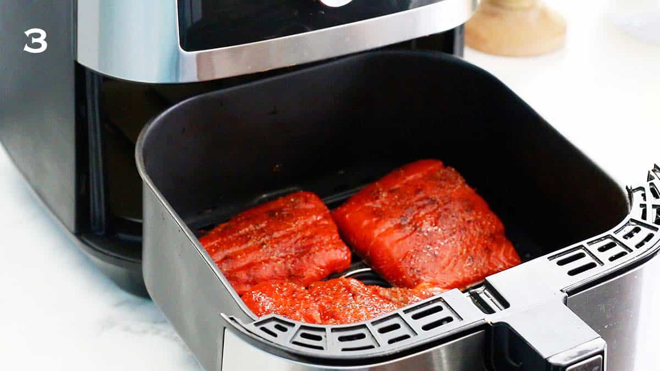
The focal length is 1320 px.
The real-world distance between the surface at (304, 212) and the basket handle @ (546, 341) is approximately 28 centimeters.
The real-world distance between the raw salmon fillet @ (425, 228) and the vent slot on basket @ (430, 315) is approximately 23 centimeters.
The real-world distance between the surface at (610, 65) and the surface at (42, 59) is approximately 49 centimeters.
